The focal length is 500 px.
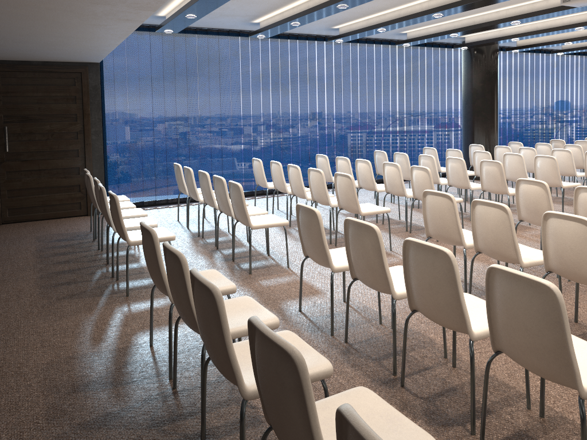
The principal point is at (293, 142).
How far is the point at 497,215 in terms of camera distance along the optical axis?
3.62 m

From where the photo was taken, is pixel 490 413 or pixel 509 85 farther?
pixel 509 85

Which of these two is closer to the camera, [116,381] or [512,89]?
[116,381]

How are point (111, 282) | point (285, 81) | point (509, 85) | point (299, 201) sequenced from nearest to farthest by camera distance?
point (111, 282) → point (299, 201) → point (285, 81) → point (509, 85)

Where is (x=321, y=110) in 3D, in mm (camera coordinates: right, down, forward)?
(578, -656, 10236)

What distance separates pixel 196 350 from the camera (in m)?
3.35

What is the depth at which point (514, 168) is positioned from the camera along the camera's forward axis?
776cm

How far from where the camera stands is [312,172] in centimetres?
621

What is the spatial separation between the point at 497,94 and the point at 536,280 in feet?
33.2

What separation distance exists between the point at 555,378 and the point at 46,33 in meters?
5.29

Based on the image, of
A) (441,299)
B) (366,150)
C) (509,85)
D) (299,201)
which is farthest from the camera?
(509,85)

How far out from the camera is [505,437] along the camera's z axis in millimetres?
2395

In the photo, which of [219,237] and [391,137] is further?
[391,137]

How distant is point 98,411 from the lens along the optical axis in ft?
8.79

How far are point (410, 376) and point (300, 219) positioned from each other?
129 centimetres

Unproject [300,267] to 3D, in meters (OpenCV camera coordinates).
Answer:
(0.07, 1.28, 5.13)

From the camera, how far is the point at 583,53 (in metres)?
14.0

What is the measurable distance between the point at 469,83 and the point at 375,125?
238 cm

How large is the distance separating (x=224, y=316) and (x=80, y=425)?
4.18ft

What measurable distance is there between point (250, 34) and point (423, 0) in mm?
3008

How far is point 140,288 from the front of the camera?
4.60m

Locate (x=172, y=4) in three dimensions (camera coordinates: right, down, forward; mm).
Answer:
(-1721, -1954, 7130)

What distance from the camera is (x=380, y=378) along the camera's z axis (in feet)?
9.66
